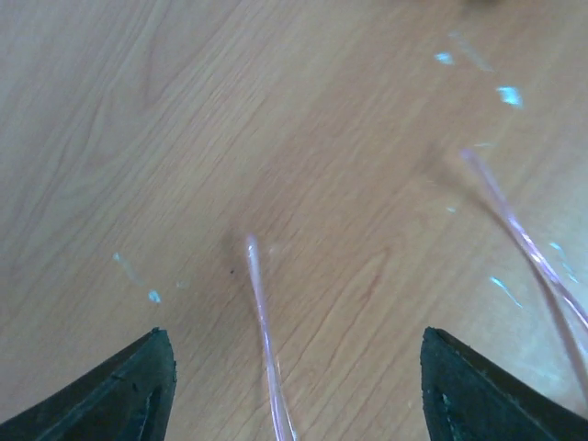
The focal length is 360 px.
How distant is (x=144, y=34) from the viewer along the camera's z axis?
223mm

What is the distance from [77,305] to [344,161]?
0.595ft

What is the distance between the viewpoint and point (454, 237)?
0.591 feet

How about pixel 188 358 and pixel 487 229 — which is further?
pixel 188 358

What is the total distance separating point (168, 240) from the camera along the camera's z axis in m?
0.209

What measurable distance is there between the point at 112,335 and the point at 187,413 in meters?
0.064

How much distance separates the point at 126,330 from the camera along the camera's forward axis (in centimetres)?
21.0

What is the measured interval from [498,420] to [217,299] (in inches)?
6.27

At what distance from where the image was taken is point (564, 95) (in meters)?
0.175

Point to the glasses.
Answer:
(265, 335)

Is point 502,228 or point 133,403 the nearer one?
point 133,403

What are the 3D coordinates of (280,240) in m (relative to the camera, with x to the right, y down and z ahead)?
(-0.006, 0.010, 0.197)

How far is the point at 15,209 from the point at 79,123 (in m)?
0.071

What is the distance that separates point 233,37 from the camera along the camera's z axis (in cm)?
21.1

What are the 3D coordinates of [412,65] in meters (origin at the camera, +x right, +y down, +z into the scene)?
(0.065, -0.083, 0.191)

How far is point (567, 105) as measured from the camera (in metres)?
0.175

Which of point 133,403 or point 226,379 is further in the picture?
point 226,379

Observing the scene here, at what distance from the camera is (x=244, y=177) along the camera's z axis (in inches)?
8.01
